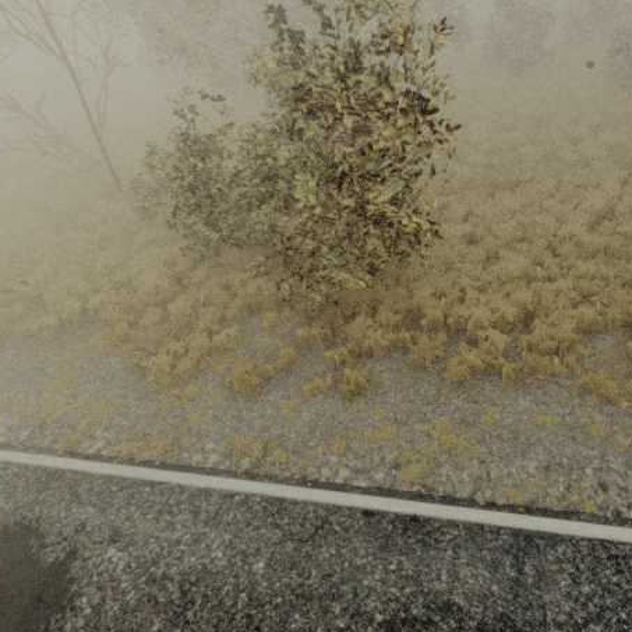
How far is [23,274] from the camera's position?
1247cm

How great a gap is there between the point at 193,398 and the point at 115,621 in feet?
10.6

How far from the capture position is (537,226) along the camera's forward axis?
32.4 feet

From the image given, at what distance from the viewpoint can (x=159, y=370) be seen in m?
8.40

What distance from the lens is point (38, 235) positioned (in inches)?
558

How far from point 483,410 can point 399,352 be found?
1.81 meters

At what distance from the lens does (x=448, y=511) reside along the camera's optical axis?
564 cm

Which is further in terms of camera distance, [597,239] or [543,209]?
[543,209]

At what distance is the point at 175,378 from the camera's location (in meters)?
8.61

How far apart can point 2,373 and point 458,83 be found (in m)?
21.6

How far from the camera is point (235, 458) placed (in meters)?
6.94

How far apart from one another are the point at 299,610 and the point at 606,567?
10.9ft

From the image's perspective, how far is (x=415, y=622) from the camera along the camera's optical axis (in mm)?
4855

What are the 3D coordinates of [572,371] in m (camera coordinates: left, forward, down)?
(-4.16, 6.91, 0.89)

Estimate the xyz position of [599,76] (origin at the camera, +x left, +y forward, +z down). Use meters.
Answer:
(-12.52, 17.37, -10.60)

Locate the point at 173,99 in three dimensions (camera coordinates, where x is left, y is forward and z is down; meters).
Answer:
(2.90, 9.20, -4.51)

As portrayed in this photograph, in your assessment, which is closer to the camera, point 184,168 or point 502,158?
point 184,168

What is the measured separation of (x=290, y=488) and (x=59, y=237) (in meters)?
11.4

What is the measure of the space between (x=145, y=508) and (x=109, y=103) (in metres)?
27.0

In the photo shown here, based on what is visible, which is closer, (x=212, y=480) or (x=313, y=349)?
(x=212, y=480)

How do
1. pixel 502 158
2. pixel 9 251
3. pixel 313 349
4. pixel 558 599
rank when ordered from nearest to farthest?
pixel 558 599 < pixel 313 349 < pixel 502 158 < pixel 9 251

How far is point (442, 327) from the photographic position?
27.2ft

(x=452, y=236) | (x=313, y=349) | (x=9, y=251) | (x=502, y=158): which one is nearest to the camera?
(x=313, y=349)
